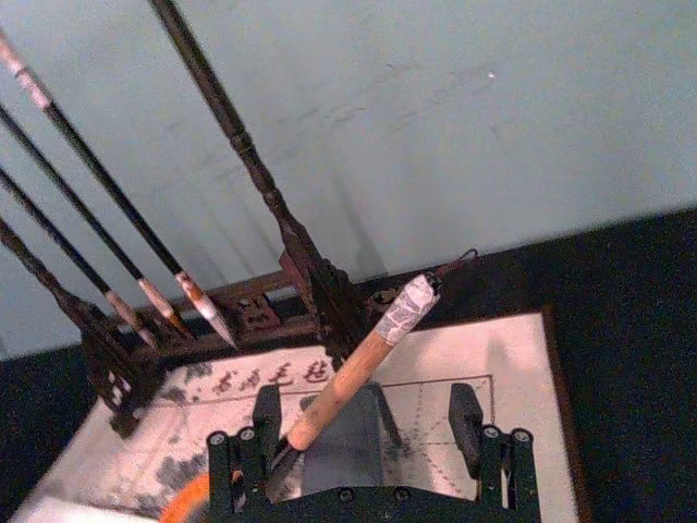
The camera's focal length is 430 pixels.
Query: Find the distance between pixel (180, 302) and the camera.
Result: 14.2 in
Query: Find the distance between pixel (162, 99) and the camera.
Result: 15.5 in
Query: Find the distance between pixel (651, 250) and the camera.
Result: 12.8 in
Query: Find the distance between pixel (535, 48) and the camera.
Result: 11.9 in
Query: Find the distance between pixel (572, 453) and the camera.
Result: 9.1 in
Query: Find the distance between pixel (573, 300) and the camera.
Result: 12.6 in
